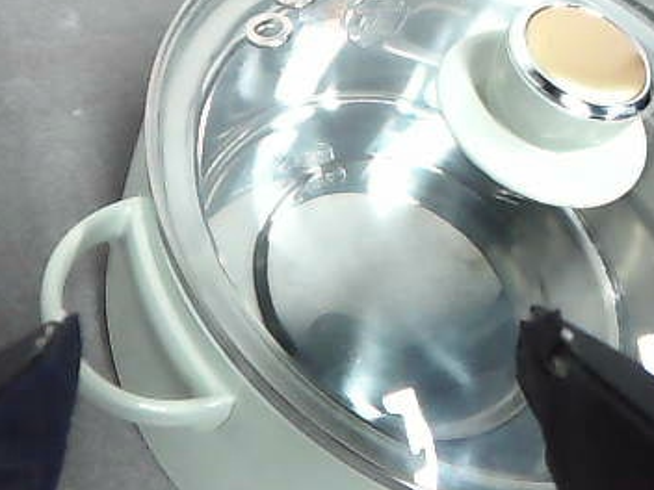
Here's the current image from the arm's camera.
L/R of the lid at (474, 205) w.r.t. gripper	right
the lid at (474, 205) forward separation from the jaw tips along the gripper's pointing direction	251 mm
